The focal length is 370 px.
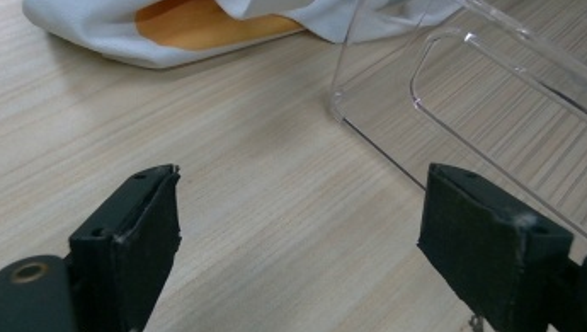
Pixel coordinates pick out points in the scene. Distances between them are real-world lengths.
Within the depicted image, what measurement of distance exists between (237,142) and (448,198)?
0.316ft

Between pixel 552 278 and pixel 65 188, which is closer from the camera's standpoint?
pixel 552 278

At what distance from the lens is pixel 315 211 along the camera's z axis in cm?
14.7

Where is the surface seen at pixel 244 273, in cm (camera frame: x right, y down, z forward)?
(-1.8, 3.8, 13.0)

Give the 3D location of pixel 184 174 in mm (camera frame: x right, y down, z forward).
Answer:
(-44, 3, 147)

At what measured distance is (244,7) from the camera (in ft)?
0.477

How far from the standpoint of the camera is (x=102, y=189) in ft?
0.454

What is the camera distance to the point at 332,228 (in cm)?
14.4

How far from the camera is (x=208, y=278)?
12.7cm

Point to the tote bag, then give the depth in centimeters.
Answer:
(167, 7), 17.7 centimeters

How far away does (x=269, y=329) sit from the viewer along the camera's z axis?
0.398 ft

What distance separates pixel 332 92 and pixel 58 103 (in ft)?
0.413

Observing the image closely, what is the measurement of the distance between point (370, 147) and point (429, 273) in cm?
5.8

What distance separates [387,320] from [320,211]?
45 millimetres

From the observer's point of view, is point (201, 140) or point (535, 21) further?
point (535, 21)

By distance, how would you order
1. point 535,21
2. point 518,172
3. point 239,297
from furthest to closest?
point 535,21 > point 518,172 > point 239,297

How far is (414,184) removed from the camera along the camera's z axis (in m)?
0.160

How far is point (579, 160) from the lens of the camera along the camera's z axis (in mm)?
181
